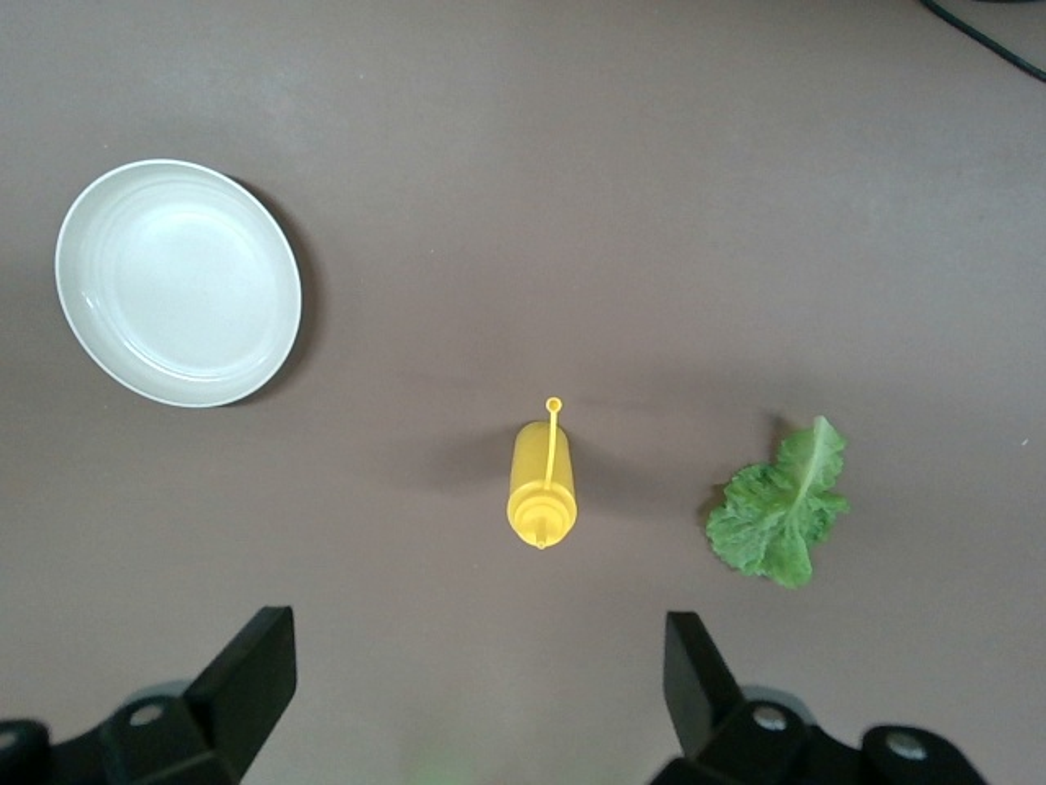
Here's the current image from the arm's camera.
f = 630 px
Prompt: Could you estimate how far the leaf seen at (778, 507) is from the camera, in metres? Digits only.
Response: 0.559

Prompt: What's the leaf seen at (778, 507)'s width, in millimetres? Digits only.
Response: 100

